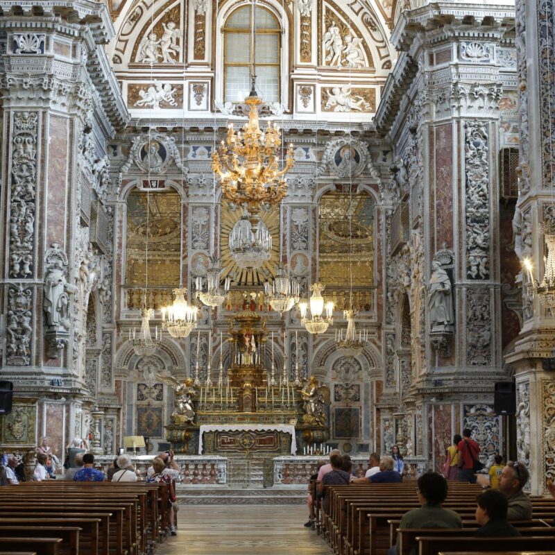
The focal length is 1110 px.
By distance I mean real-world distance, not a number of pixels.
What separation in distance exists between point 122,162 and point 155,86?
93.2 inches

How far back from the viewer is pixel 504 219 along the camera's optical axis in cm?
2305

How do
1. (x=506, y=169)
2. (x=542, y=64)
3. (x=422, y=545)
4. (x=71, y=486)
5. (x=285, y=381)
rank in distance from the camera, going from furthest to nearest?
(x=285, y=381) > (x=506, y=169) > (x=542, y=64) > (x=71, y=486) > (x=422, y=545)

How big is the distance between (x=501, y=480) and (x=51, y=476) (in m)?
12.9

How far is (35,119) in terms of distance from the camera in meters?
23.1

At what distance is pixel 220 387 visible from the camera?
27.0 m

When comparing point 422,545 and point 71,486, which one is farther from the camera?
point 71,486

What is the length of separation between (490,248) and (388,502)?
1278cm

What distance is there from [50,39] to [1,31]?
42.7 inches

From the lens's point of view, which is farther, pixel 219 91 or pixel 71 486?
pixel 219 91

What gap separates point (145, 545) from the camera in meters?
12.9

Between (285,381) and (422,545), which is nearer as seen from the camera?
(422,545)

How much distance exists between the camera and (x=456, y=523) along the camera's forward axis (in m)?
7.86

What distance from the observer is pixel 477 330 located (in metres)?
22.5

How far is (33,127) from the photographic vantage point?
75.8 feet

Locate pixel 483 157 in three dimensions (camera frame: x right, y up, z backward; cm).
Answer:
(431, 250, -2322)

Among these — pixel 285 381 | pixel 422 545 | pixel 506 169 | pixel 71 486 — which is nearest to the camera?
pixel 422 545

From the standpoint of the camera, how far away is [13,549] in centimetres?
640

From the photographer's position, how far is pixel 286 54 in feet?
103

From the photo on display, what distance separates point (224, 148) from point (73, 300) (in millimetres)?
4673

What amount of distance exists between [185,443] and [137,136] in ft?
30.0

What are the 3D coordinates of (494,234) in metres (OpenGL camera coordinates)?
(4.47, 0.88, -22.86)

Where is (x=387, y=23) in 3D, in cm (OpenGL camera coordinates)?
(305, 704, -3084)
